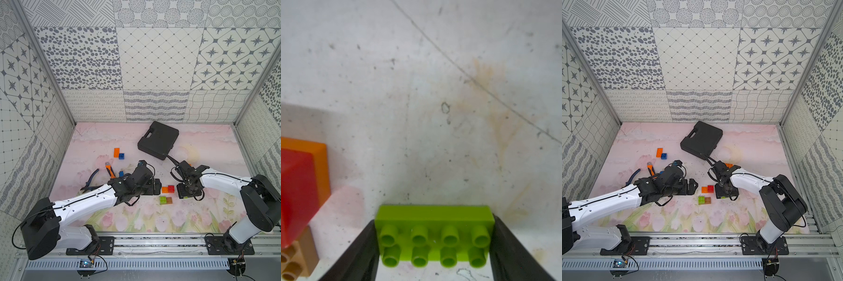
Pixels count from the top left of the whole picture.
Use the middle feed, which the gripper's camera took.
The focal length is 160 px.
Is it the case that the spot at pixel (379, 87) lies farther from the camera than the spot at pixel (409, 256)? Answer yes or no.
no

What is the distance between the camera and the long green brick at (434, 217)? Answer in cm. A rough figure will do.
9

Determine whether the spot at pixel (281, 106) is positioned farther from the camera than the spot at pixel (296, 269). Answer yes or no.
no

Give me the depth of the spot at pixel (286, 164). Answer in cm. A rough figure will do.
7

